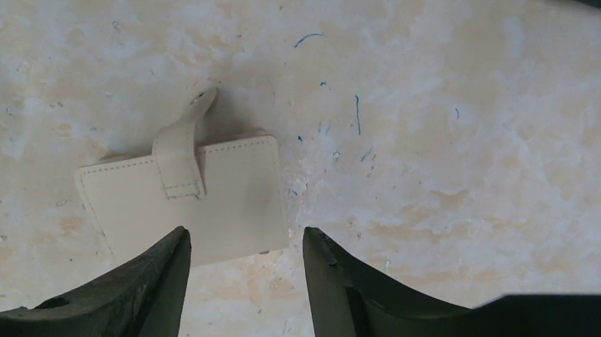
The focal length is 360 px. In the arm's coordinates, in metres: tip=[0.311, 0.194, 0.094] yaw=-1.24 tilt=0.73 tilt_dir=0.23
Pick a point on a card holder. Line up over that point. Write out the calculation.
Card holder: pixel (188, 197)
Spot straight below the gripper: (240, 206)
Gap right in the picture ≈ -0.028 m
Gap up in the picture ≈ 0.007 m
Picture right, in the arm's axes = (cos(yaw), sin(yaw)) = (cos(-1.24), sin(-1.24)) = (0.325, -0.946)
Picture up, in the arm's axes = (-sin(yaw), cos(yaw)) = (0.946, 0.325)
Move = gap right × picture right + gap up × picture up = -0.028 × (0.325, -0.946) + 0.007 × (0.946, 0.325) = (-0.002, 0.029) m
New position = tip + move = (0.311, 0.194) + (-0.002, 0.029) = (0.309, 0.223) m
Length of the move = √((-0.002)² + 0.029²) = 0.029 m
Lined up already (within 0.02 m)? 0.029 ≥ 0.02, so no
